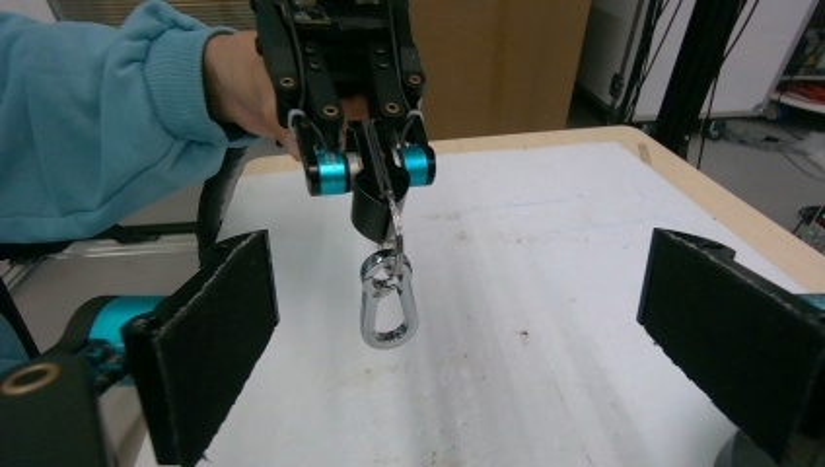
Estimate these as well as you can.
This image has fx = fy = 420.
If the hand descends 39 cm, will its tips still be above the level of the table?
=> Nope
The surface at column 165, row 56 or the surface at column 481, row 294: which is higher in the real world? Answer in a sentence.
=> The surface at column 165, row 56 is higher.
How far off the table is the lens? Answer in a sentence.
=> It's 25.2 cm up.
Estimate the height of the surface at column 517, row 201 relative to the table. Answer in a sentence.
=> Its height is 0.0 cm.
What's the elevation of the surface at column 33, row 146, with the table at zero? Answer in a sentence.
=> Its height is 12.8 cm.
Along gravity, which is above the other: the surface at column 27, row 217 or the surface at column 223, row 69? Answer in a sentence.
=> It's the surface at column 223, row 69.
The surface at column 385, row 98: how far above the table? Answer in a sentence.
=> Its height is 19.5 cm.
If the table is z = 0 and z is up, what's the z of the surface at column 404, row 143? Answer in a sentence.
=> Its height is 17.8 cm.
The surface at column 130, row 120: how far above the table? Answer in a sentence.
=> Its height is 15.3 cm.
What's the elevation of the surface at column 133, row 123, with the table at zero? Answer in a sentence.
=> It's 15.1 cm up.
